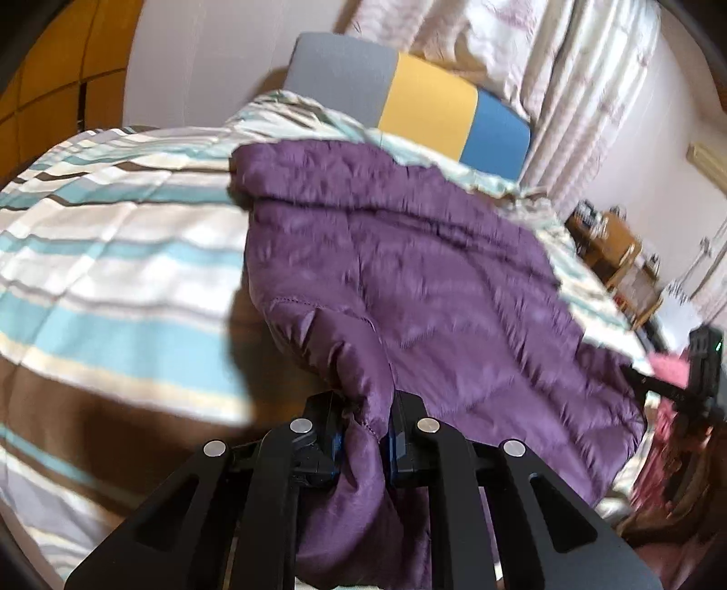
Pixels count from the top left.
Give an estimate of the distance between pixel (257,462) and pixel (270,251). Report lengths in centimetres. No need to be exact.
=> 16 centimetres
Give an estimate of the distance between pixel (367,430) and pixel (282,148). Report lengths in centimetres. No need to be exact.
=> 37 centimetres
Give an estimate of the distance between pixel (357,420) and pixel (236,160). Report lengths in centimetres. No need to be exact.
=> 32 centimetres
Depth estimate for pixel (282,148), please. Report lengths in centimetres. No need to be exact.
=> 33 centimetres
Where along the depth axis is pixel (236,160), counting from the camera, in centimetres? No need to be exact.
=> 28 centimetres
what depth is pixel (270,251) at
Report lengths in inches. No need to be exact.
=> 8 inches
